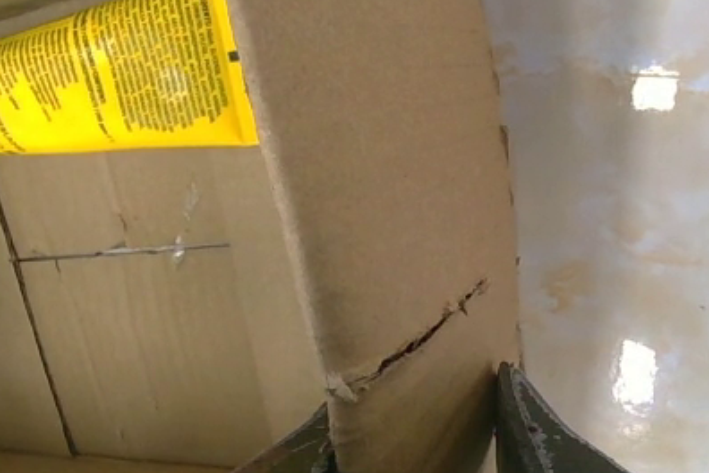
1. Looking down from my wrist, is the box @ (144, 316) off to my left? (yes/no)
yes
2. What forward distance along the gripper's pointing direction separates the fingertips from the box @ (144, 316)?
6.3 cm.
